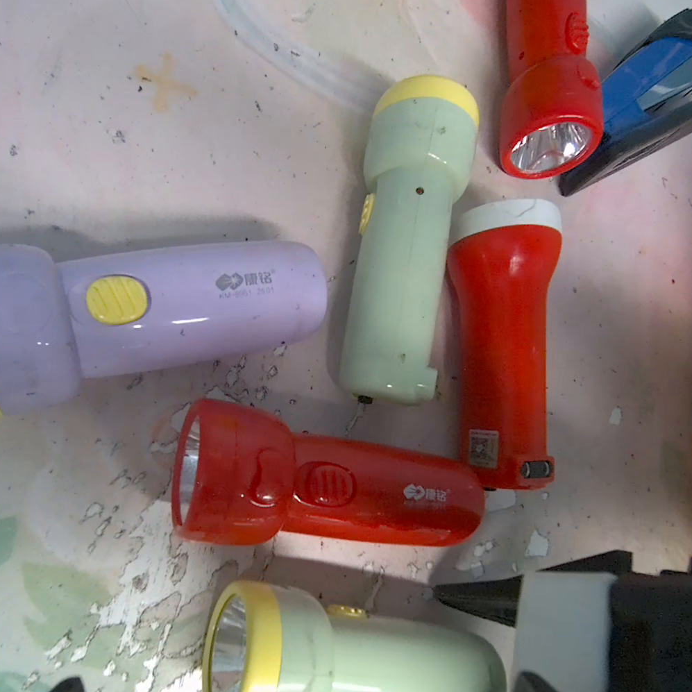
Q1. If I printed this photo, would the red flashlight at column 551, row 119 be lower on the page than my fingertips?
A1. no

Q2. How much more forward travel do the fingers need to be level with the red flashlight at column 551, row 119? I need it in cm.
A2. 19.2 cm

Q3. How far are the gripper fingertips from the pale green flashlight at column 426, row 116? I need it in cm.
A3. 19.1 cm

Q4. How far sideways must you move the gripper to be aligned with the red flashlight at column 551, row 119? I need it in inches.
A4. 4.7 in to the right

